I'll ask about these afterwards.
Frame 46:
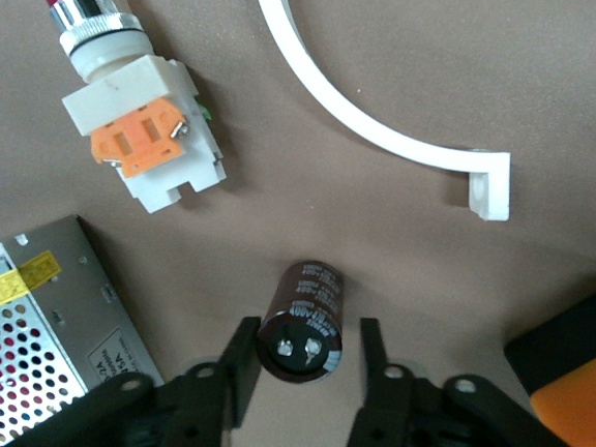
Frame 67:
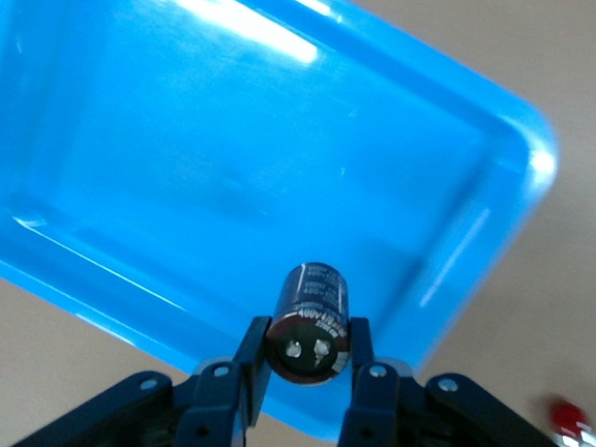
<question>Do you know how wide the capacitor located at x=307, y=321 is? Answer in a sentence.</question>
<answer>For the capacitor located at x=307, y=321, the width is 28 mm.</answer>
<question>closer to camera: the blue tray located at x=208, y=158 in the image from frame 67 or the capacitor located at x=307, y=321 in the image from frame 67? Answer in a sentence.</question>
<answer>Checking the blue tray located at x=208, y=158 in the image from frame 67 against the capacitor located at x=307, y=321 in the image from frame 67, the one with less depth is the capacitor.</answer>
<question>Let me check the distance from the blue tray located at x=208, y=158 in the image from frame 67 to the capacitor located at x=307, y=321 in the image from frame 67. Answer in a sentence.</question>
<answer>The straight-line distance between the blue tray located at x=208, y=158 in the image from frame 67 and the capacitor located at x=307, y=321 in the image from frame 67 is 169 mm.</answer>
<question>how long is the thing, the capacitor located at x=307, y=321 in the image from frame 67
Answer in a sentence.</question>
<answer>End to end, the capacitor located at x=307, y=321 in the image from frame 67 spans about 49 mm.</answer>
